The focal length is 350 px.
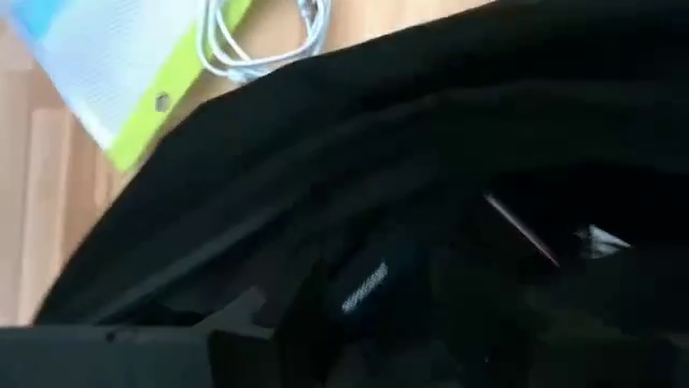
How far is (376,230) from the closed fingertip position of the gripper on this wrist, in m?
0.07

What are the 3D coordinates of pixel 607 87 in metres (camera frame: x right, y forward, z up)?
(0.110, 0.145, 0.045)

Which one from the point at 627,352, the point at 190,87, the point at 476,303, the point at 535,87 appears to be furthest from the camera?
the point at 190,87

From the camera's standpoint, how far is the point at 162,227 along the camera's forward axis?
0.19 metres

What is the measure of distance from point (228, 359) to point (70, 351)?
0.050 ft

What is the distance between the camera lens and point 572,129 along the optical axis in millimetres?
153

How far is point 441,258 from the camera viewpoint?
95mm

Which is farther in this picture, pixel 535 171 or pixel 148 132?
pixel 148 132

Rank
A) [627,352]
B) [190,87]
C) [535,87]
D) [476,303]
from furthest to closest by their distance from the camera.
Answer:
[190,87]
[535,87]
[476,303]
[627,352]

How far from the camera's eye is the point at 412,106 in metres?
0.17

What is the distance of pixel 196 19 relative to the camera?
0.839 ft

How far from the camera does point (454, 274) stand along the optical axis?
0.284 feet

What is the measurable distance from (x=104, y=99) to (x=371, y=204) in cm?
24.8

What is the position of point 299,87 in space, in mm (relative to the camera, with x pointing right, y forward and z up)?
(-23, 176, 54)

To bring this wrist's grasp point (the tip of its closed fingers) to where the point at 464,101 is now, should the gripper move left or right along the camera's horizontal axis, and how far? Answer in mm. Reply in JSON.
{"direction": "right", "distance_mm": 44}

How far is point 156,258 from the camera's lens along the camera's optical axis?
0.18 m

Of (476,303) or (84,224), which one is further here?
(84,224)

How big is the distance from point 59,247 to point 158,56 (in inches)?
7.16

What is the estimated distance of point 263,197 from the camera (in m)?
0.18

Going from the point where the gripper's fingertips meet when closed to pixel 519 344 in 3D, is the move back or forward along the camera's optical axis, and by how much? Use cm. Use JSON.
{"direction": "back", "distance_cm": 4.8}

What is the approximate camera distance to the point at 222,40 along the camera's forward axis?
245 mm

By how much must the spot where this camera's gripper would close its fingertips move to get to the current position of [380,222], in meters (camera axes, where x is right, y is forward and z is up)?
(0.008, 0.074, 0.004)

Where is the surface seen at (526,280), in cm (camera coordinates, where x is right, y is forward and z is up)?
(8.4, 16.1, -4.0)

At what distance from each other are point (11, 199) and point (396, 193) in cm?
36.1

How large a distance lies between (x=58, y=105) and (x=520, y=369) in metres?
0.39

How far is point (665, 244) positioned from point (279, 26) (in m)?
0.24

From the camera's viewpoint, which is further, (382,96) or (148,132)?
(148,132)
